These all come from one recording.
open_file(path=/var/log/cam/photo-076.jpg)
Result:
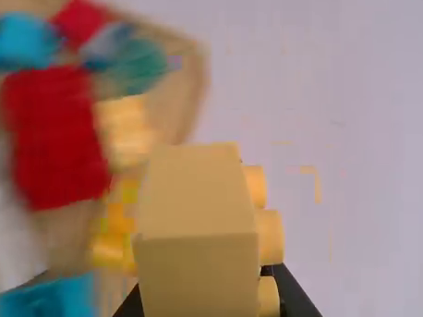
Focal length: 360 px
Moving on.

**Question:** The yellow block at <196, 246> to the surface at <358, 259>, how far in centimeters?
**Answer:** 28.4

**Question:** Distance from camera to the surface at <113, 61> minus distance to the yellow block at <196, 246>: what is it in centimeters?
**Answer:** 21.3

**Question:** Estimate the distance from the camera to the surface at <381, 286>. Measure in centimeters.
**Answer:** 30.5

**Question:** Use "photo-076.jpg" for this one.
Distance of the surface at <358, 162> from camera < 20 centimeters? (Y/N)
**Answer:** N

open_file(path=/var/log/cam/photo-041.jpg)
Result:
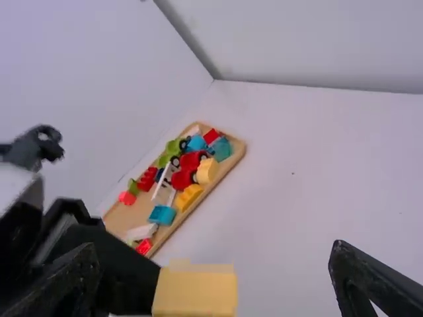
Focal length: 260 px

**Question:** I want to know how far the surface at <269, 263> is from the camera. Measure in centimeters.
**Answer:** 32.3

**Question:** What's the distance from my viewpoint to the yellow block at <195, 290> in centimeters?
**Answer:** 10.3

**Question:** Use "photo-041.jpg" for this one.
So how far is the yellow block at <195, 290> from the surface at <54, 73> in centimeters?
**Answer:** 73.1

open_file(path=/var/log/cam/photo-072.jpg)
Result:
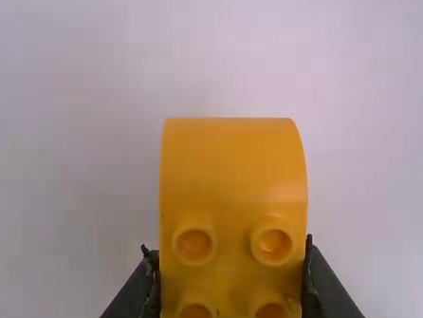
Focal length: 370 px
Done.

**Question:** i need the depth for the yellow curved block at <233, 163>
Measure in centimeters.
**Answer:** 8.4

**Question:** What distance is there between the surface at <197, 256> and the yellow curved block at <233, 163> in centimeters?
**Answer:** 2.2

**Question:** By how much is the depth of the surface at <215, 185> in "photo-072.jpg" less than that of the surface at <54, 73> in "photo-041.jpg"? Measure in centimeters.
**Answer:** 57.2

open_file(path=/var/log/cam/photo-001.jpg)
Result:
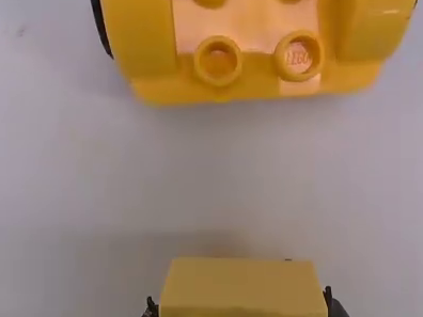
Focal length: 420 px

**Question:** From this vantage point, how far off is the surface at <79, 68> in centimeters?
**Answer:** 10.3

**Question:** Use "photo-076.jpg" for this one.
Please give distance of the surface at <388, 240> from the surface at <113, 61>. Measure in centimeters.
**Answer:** 27.4

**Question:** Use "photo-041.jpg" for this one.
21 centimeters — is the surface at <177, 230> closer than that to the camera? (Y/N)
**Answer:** N

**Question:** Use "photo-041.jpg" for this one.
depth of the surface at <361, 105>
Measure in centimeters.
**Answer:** 39.6

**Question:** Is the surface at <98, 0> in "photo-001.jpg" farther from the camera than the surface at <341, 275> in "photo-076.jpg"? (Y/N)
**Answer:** N

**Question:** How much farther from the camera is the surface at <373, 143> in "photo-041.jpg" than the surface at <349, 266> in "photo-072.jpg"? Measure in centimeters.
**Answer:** 15.7

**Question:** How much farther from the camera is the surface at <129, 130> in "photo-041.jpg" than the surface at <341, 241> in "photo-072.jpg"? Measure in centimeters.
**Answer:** 59.2

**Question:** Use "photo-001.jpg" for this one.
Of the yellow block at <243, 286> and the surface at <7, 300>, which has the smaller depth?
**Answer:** yellow block at <243, 286>

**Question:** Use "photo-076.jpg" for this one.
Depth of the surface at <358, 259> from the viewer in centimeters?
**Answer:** 30.5

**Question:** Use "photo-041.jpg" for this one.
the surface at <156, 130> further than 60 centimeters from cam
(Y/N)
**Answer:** Y

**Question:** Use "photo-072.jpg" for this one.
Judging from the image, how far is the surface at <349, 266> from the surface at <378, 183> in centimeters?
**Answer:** 4.3

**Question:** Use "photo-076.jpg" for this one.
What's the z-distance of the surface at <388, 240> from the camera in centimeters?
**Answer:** 31.5

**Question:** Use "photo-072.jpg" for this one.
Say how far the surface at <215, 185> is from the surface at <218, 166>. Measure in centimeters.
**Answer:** 0.5

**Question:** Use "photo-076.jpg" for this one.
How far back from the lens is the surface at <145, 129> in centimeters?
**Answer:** 27.3

